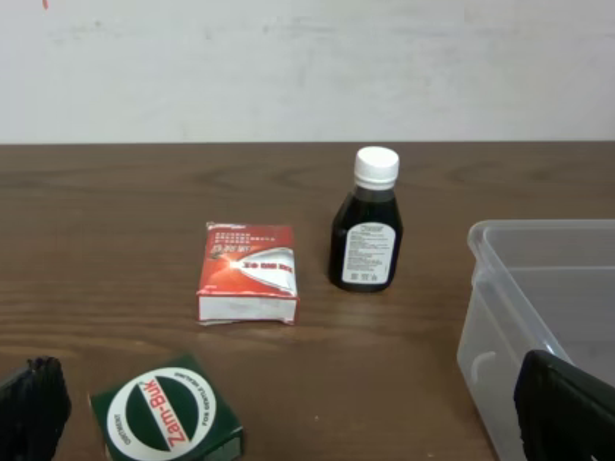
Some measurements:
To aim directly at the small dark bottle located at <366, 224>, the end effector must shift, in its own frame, down.
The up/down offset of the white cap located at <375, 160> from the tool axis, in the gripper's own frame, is 40mm down.
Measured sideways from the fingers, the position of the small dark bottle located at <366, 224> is 62mm to the right.
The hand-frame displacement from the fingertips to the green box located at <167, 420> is 57mm to the left, 131mm down and 99mm forward.
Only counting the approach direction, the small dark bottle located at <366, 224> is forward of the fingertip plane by 231mm.
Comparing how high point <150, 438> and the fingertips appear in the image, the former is lower.
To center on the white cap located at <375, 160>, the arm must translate right.
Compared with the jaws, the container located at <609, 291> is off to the right.
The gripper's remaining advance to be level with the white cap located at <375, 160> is 237mm.
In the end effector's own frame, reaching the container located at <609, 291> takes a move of 207mm to the right, 104mm down and 173mm forward.
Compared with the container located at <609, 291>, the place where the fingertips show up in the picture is lower.
